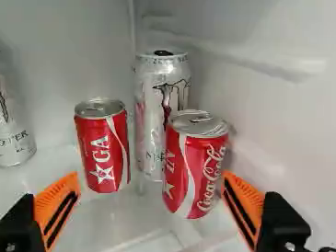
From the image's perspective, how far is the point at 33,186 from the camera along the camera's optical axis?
0.349 meters

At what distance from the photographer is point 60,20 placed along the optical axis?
303mm

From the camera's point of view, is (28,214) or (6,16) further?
(6,16)

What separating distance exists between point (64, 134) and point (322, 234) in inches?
14.08

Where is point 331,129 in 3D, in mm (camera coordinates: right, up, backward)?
(104, -2, -148)

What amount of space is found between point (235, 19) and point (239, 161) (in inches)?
5.07

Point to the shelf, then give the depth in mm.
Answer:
[107, 249], 354 mm

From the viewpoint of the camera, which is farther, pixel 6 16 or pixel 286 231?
pixel 6 16

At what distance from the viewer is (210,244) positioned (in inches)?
8.16

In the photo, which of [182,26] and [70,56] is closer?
[182,26]

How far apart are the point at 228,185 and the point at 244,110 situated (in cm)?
7.1

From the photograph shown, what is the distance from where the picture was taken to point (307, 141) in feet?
0.536

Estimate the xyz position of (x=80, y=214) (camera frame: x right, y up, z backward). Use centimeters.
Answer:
(-16.8, -17.1, -40.3)

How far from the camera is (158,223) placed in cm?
40.4

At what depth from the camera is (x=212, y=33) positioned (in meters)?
0.221

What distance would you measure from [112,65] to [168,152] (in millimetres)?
218

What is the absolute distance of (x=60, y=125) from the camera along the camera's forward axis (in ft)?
1.164

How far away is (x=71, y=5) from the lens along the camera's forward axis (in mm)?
303
